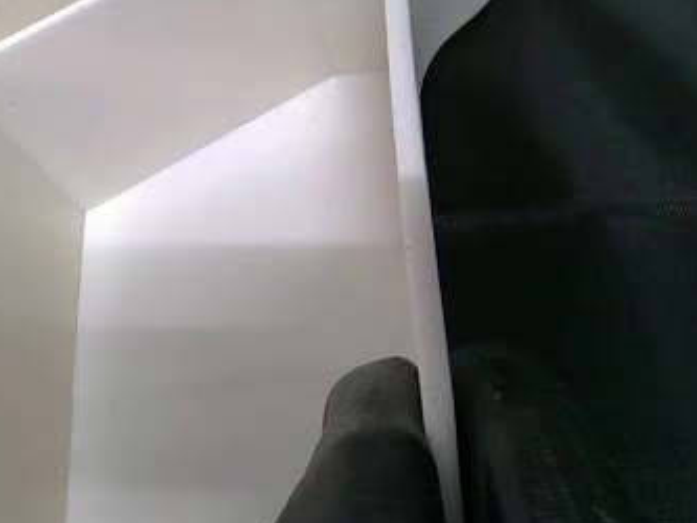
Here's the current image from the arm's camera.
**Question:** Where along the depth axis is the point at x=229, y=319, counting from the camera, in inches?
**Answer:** 5.4 inches.

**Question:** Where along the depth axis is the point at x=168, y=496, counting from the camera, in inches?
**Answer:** 5.2 inches.

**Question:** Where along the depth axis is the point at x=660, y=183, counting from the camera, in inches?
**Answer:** 5.2 inches.

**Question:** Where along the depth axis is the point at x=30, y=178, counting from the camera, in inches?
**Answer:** 5.6 inches.

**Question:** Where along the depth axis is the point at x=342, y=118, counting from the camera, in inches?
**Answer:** 5.5 inches.

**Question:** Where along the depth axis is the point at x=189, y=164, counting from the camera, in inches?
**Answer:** 5.8 inches.

